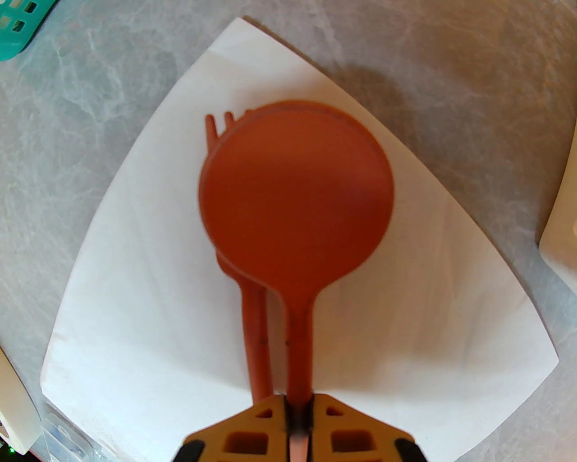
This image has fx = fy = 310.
What distance separates the spoon seen at (295, 190) from the camera? Tell me briefly.
Answer: From the lens, the spoon seen at (295, 190) is about 0.064 m away.
Which one is more distant from the lens: point (239, 284) or point (217, 211)? Tell me briefly.
Answer: Seen from the camera, of point (239, 284) and point (217, 211) the further one is point (239, 284).
Distance of the flimsy paper napkin seen at (135, 293) from the lens? Tell me briefly.
Answer: The flimsy paper napkin seen at (135, 293) sits 0.095 m from the camera.
